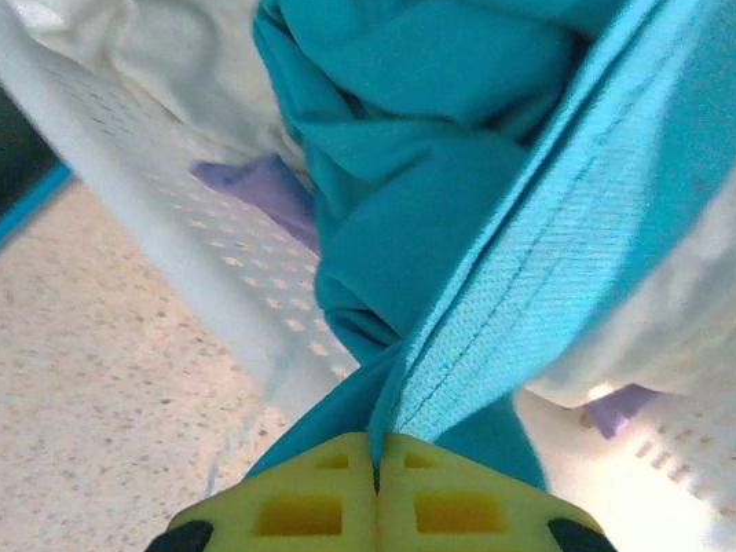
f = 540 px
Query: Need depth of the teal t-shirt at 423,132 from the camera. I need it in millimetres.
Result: 167 millimetres.
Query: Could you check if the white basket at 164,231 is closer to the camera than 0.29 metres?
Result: Yes.
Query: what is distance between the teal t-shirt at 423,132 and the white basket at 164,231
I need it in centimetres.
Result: 8.6 centimetres.
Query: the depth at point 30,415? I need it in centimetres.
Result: 30.6 centimetres.
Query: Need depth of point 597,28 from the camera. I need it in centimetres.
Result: 14.1 centimetres.
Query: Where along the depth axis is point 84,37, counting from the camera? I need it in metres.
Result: 0.227 metres.
